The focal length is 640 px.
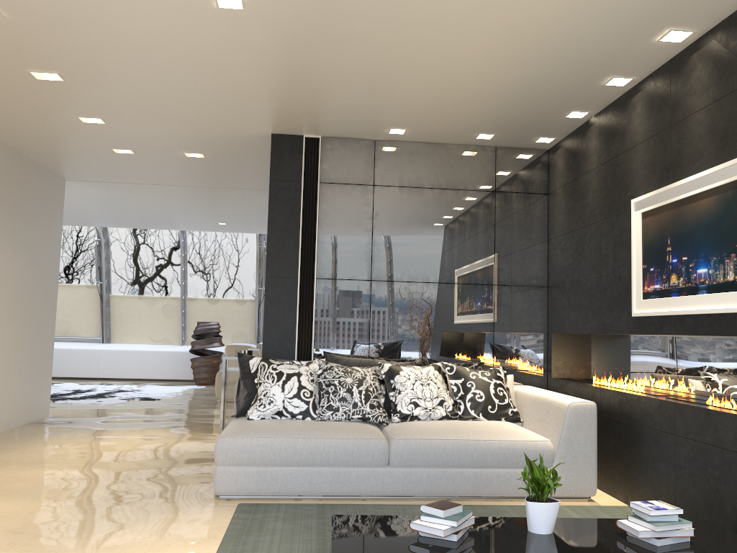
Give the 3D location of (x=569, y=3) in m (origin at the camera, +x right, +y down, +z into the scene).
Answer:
(1.07, -1.45, 3.40)

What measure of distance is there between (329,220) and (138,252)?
8.46 meters

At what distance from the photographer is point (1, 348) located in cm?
646

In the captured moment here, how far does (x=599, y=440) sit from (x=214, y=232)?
972cm

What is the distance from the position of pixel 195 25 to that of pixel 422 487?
128 inches

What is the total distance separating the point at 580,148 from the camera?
17.5ft

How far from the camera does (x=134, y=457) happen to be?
5.46m

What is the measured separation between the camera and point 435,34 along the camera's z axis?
3.80 meters

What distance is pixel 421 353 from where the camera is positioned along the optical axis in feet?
19.0

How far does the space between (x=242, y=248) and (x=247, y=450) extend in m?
9.34

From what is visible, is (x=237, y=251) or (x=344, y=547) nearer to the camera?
(x=344, y=547)

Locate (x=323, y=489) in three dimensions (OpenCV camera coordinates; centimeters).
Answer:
(-30, 141, 424)

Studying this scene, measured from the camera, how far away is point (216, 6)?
139 inches

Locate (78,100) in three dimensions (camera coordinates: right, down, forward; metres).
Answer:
(-2.32, -1.41, 5.10)

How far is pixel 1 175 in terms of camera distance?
20.7 feet

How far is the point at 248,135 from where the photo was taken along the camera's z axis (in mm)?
5882

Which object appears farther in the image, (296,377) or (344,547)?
(296,377)

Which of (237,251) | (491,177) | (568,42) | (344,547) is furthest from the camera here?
(237,251)

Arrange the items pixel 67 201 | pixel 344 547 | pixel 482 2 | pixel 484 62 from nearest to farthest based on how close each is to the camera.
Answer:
pixel 344 547
pixel 482 2
pixel 484 62
pixel 67 201

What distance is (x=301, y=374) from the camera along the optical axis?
491 centimetres

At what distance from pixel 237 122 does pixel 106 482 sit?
10.0 ft

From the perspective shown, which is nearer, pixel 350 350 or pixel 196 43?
pixel 196 43

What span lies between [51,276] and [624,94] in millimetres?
6544
